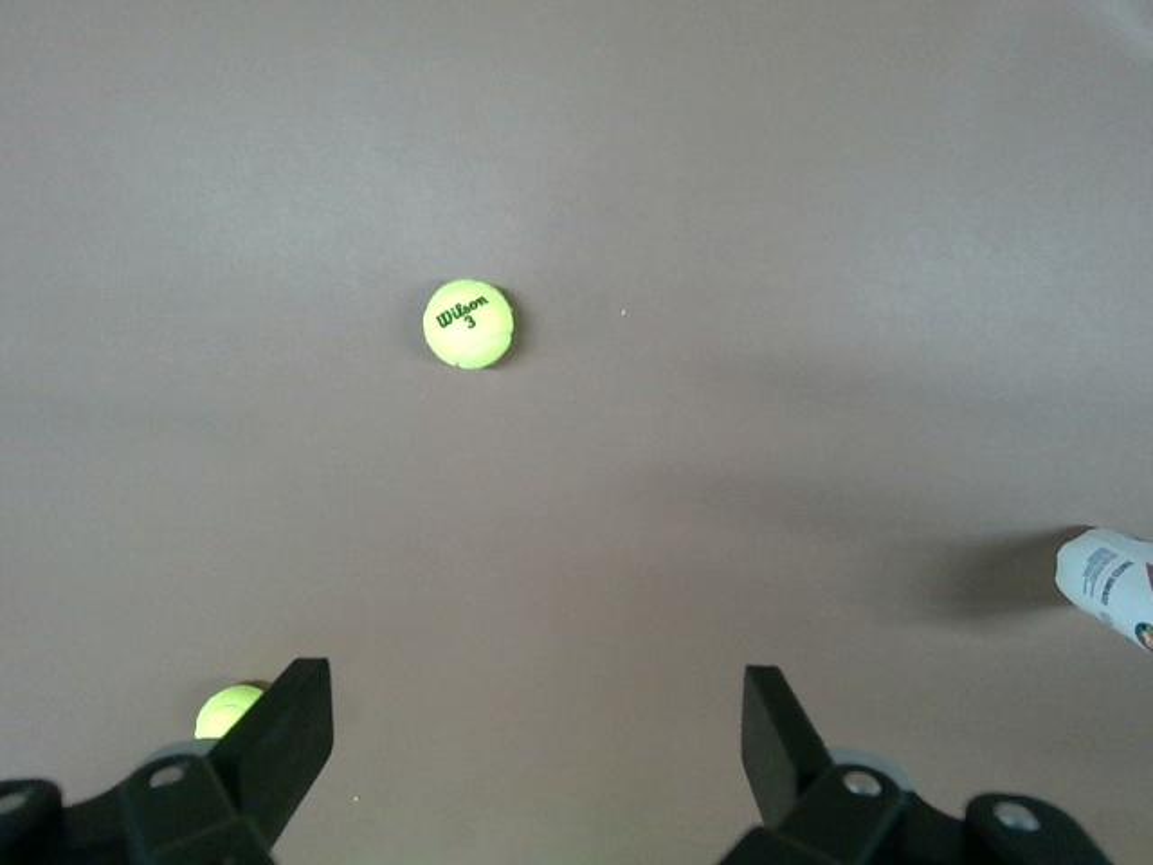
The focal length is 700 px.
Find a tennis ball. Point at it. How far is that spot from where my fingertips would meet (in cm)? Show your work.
Where the fingertips would meet: pixel (538, 704), depth: about 16.4 cm
Tennis ball: pixel (471, 314), depth: about 51.9 cm
Forward = object depth - fingertip depth = 51.9 - 16.4 = 35.5 cm
Right of the fingertips: about -7.2 cm
Down from the fingertips: about -15.6 cm
Straight-line distance = sqrt(forward^2 + right^2 + down^2) = sqrt(35.5^2 + (-7.2)^2 + (-15.6)^2) = 39.4 cm
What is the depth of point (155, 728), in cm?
66.3
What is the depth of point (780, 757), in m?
0.120
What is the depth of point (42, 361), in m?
0.591
